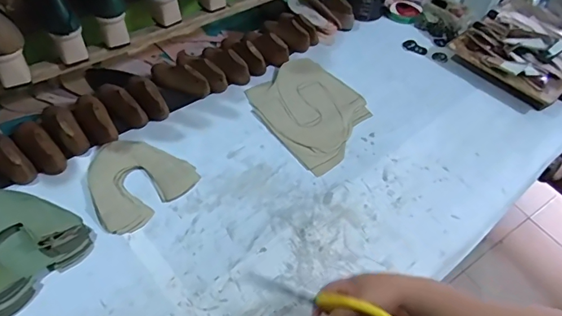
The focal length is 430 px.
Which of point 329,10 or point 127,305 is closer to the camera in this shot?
point 127,305

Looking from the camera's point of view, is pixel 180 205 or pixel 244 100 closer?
pixel 180 205

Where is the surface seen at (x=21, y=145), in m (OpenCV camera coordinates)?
(-0.461, -0.022, 0.768)

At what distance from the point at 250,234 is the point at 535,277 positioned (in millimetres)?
1391

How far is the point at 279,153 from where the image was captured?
0.829 metres

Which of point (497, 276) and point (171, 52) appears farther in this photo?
point (497, 276)

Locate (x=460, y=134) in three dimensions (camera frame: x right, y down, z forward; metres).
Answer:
(0.375, -0.050, 0.903)

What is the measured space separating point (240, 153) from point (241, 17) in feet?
2.018

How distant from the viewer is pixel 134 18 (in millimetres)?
1084

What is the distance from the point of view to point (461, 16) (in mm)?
1132

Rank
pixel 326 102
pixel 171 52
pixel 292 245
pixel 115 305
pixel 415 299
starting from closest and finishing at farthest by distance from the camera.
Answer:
1. pixel 415 299
2. pixel 115 305
3. pixel 292 245
4. pixel 326 102
5. pixel 171 52

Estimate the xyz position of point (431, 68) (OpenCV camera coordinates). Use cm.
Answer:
(35.9, -21.3, 103.0)

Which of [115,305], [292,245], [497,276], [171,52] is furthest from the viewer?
[497,276]

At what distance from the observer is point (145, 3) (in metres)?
0.857

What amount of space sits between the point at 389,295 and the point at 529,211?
143.6 cm

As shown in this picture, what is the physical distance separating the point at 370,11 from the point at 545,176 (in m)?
0.965

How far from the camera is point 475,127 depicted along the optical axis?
36.29 inches

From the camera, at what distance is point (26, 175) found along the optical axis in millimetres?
729

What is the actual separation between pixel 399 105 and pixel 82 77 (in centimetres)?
78.4

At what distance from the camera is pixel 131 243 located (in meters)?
0.691

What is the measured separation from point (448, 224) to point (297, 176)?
28.1 cm

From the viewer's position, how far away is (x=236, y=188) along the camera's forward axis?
776 millimetres

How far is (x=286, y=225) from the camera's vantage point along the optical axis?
73.3 cm
